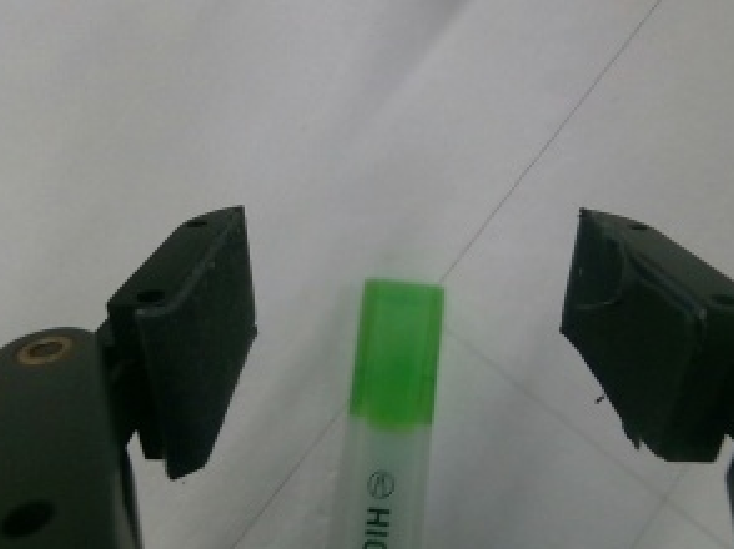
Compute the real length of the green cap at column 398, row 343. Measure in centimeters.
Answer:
4.1
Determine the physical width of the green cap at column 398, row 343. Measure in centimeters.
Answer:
2.3
